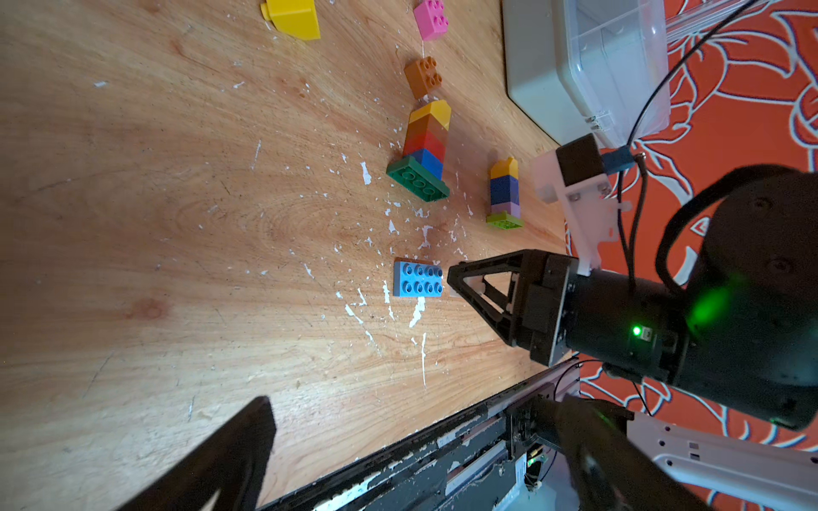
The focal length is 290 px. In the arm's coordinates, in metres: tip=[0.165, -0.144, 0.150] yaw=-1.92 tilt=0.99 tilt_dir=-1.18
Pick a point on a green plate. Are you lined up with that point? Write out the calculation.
Green plate: pixel (418, 178)
Going straight down, the gripper lands at: (256, 350)
Offset right in the image ≈ 0.131 m
Offset up in the image ≈ 0.137 m
Image right, in the arm's axes = (cos(yaw), sin(yaw)) = (cos(-1.92), sin(-1.92)) = (-0.342, -0.940)
Image up, in the arm's axes = (-sin(yaw), cos(yaw)) = (0.940, -0.342)
Move = offset right · image right + offset up · image up = 0.131 · (-0.342, -0.940) + 0.137 · (0.940, -0.342) = (0.084, -0.170) m
Target = tip + move = (0.165, -0.144) + (0.084, -0.170) = (0.249, -0.314) m
Distance to move = √(0.084² + (-0.170)²) = 0.190 m
Lined up (within 0.02 m)? 0.190 ≥ 0.02, so no
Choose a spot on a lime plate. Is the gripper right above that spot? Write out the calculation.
Lime plate: pixel (505, 220)
Going straight down, the gripper lands at: (256, 350)
Offset right in the image ≈ 0.320 m
Offset up in the image ≈ 0.126 m
Image right, in the arm's axes = (cos(yaw), sin(yaw)) = (cos(-1.92), sin(-1.92)) = (-0.342, -0.940)
Image up, in the arm's axes = (-sin(yaw), cos(yaw)) = (0.940, -0.342)
Move = offset right · image right + offset up · image up = 0.320 · (-0.342, -0.940) + 0.126 · (0.940, -0.342) = (0.009, -0.344) m
Target = tip + move = (0.165, -0.144) + (0.009, -0.344) = (0.174, -0.488) m
Distance to move = √(0.009² + (-0.344)²) = 0.344 m
Lined up (within 0.02 m)? 0.344 ≥ 0.02, so no
